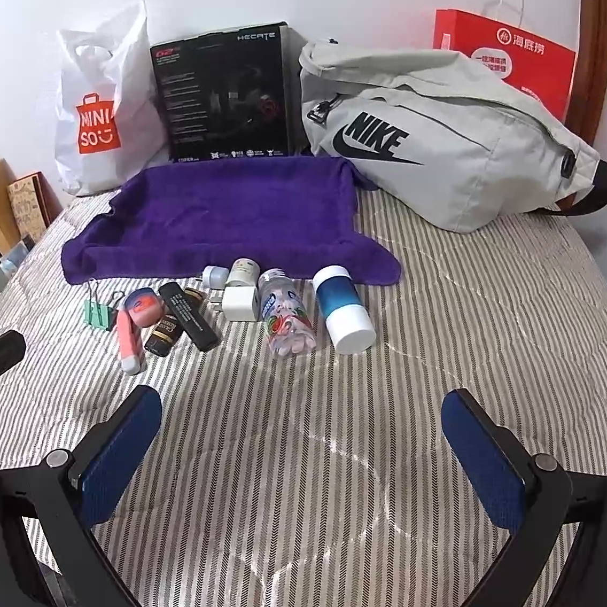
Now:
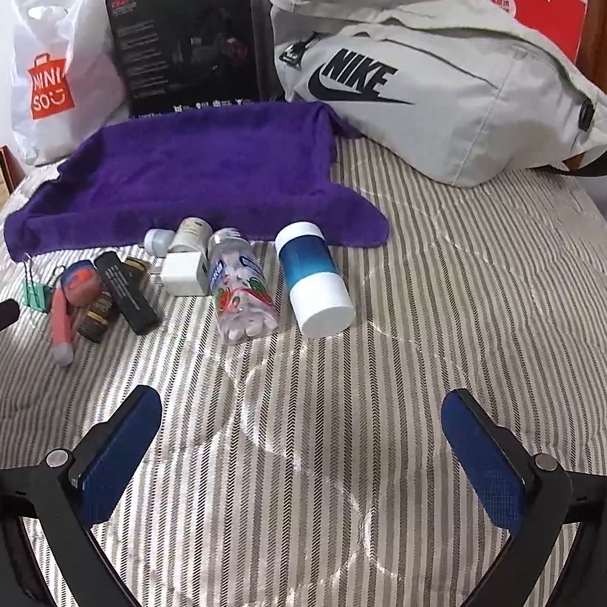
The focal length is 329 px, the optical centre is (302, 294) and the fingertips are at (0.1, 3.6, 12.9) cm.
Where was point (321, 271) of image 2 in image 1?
[351, 303]
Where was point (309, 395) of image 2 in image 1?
[341, 396]
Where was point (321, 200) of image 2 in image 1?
[348, 248]
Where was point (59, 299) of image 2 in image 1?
[123, 319]
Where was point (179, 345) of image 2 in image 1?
[237, 360]
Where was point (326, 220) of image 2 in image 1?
[352, 264]
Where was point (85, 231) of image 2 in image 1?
[141, 263]
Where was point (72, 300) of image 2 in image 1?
[137, 321]
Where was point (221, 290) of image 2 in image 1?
[274, 317]
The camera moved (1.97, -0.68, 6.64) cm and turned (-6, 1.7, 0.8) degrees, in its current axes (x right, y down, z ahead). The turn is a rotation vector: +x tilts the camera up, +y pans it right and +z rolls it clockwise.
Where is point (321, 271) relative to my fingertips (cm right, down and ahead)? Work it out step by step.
Same point in image 1: (351, 303)
Lens distortion: small
Without the rotation = (351, 303) rotated by (6, -1.7, -0.8) degrees = (341, 268)
Shift in x = 341 − 321 = 20 px
Pixels from centre = 341 − 302 = 39 px
Depth = (focal length × move right − pixels from centre × move ahead) ÷ shift = (329 × 1.97 − 39 × 6.64) ÷ 20 = (648.13 − 258.96) ÷ 20 = 389.17 ÷ 20 = 19.5 cm
Right of the camera = (x − centre x) × depth ÷ focal length = (321 − 302) × 19.5 ÷ 329 = 1.1 cm
Down from the camera = (y − centre y) × depth ÷ focal length = (271 − 294) × 19.5 ÷ 329 = -1.4 cm
From the fingertips = (right, down, depth) − fingertips = (1.1, -1.4, 19.5) − (0.1, 3.6, 12.9) = (1.0, -5.0, 6.6) cm
Would closing now pinch that exact spot? no
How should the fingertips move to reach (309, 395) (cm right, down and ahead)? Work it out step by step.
Same point in image 1: (341, 396)
Lens distortion: small
Without the rotation = (341, 396) rotated by (6, -1.7, -0.8) degrees = (331, 359)
Shift in y = 359 − 395 = -36 px
Pixels from centre = 359 − 294 = 65 px
Depth = (focal length × move down − pixels from centre × move ahead) ÷ shift = (329 × (-0.68) − 65 × 6.64) ÷ (-36) = (-223.72 − 431.6) ÷ (-36) = -655.32 ÷ (-36) = 18.2 cm
Right of the camera ≈ 0.4 cm
Down from the camera ≈ 5.8 cm
From the fingertips = (right, down, depth) − fingertips = (0.4, 5.8, 18.2) − (0.1, 3.6, 12.9) = (0.3, 2.2, 5.3) cm
Would closing now pinch that exact spot? no
